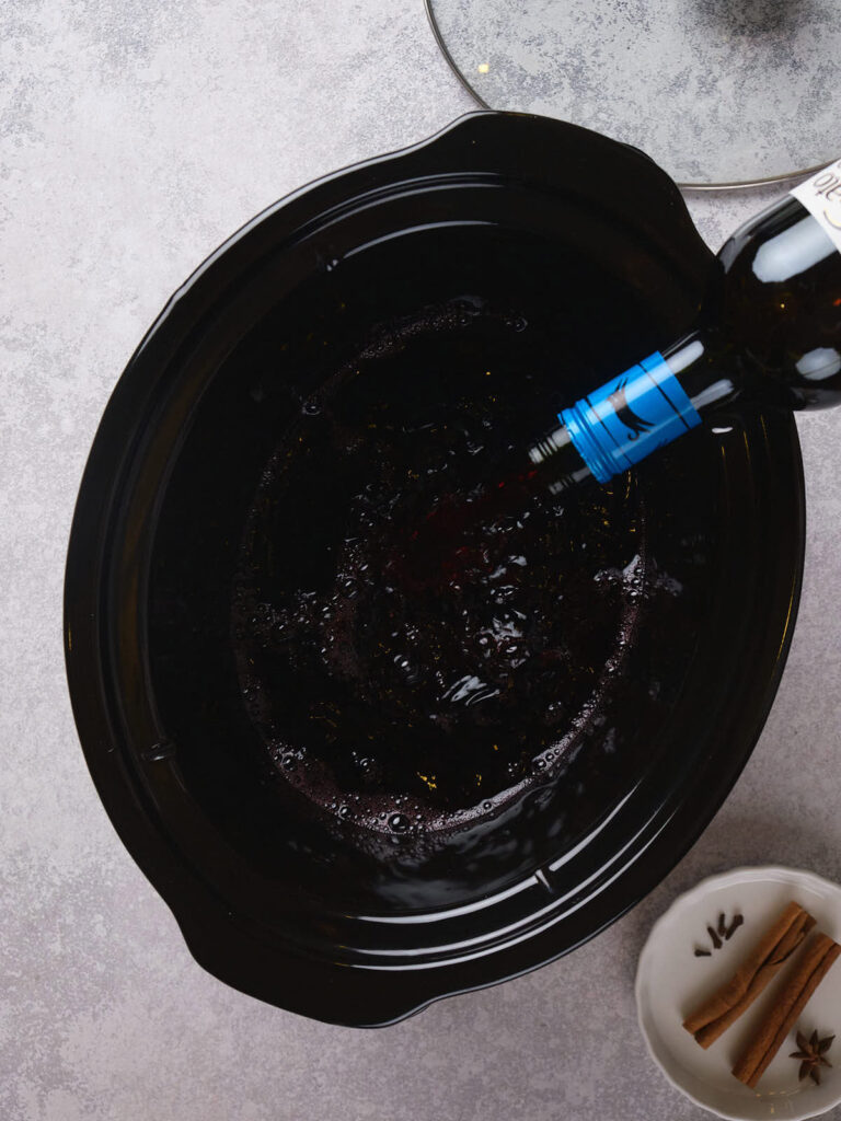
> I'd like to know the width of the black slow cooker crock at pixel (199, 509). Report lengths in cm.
28.0 cm.
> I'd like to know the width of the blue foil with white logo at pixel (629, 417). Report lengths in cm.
2.8 cm.
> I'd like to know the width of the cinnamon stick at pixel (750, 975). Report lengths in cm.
1.4 cm.
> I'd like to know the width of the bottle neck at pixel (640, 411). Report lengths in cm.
2.9 cm.
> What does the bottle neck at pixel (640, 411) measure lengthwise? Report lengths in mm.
79 mm.
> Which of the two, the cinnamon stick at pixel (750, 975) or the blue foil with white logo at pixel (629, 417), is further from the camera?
The cinnamon stick.
